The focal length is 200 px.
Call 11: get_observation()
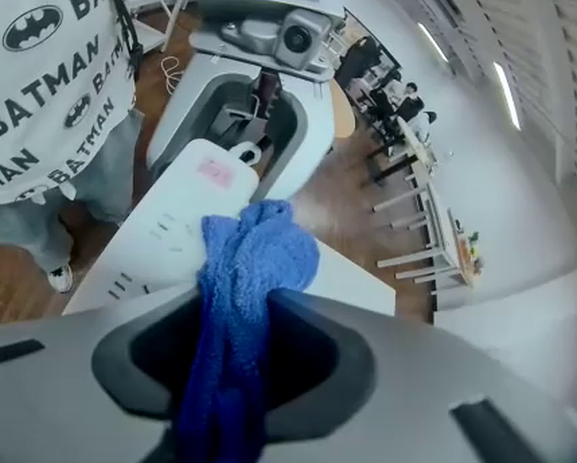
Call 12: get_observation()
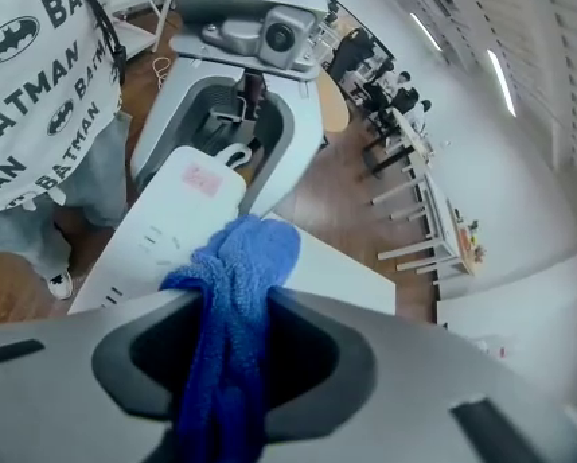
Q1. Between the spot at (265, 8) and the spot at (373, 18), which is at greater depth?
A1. spot at (373, 18)

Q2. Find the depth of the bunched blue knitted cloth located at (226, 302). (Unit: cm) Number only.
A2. 9.4

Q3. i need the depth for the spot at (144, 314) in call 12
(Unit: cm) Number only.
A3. 6.3

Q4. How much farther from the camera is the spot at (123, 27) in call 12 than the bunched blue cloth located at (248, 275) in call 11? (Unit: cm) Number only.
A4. 63.0

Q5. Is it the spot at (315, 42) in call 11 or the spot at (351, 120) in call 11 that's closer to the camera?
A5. spot at (315, 42) in call 11

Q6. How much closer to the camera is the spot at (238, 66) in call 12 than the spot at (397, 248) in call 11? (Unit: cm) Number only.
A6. 277.7

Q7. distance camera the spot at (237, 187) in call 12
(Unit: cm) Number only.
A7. 11.9

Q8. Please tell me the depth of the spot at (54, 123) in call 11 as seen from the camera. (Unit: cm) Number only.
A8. 7.7

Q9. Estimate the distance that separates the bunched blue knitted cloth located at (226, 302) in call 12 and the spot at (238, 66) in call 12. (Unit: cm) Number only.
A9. 13.9

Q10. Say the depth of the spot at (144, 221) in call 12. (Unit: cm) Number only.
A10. 9.2

